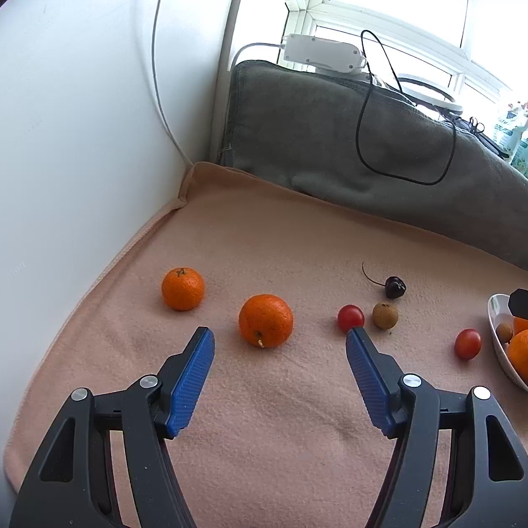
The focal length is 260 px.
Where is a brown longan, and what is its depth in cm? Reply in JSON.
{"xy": [385, 315], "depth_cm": 22.0}
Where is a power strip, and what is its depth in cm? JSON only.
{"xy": [321, 54], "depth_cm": 27.4}
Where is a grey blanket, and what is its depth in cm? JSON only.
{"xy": [368, 147], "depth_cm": 31.1}
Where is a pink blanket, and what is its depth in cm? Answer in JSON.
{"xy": [244, 404], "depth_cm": 15.2}
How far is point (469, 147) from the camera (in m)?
0.282
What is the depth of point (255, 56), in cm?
29.3
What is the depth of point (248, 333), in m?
0.181
